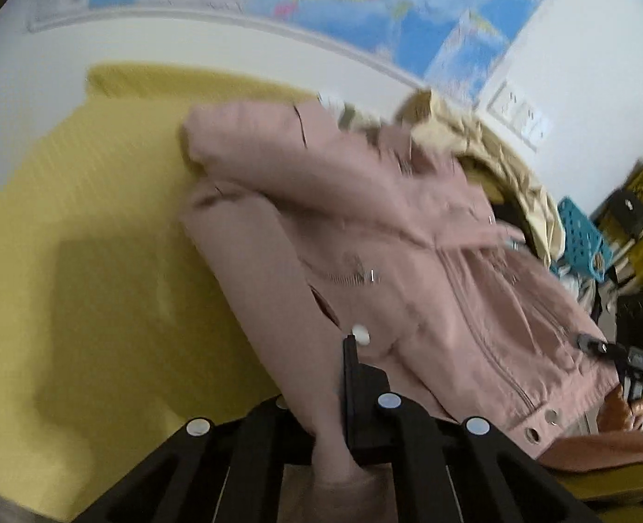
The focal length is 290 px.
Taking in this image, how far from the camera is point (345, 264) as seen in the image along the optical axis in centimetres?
23.0

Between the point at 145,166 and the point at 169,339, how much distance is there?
186 millimetres

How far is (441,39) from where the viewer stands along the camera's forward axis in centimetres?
36.7

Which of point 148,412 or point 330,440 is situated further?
point 148,412

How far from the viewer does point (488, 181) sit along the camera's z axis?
48.0cm

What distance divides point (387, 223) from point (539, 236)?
445 mm

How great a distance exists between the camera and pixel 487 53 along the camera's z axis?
0.382 m

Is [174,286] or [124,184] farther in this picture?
[124,184]

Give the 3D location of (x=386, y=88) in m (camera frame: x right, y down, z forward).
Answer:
(0.115, -0.318, 0.449)

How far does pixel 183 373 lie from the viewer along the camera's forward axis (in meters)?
0.150

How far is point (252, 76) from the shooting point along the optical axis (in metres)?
0.397

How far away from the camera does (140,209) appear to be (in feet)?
0.688

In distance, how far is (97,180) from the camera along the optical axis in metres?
0.207

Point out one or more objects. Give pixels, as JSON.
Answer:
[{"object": "pink jacket", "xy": [380, 252]}]

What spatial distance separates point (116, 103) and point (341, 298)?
1.407ft

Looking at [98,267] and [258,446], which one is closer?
[258,446]

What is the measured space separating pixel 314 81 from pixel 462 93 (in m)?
0.296

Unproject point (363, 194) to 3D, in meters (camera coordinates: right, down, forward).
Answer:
(0.039, -0.063, 0.261)
